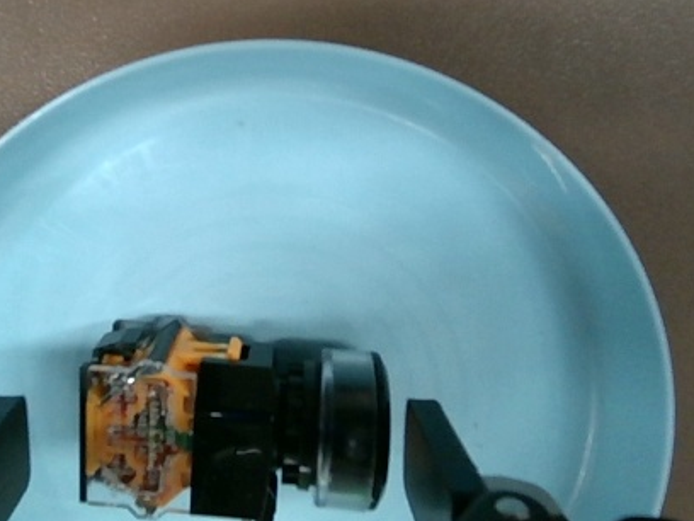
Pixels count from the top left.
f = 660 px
- Please say which way the orange switch seen at (169, 426) must be moved horizontally for it to be centred in this photo.
- right
- Judging by the photo, are the gripper fingertips left of the pale blue plate seen at (269, 183) or right of it?
- left
- With respect to the orange switch seen at (169, 426), does the pale blue plate seen at (269, 183) appear down or up in the frame?
- up
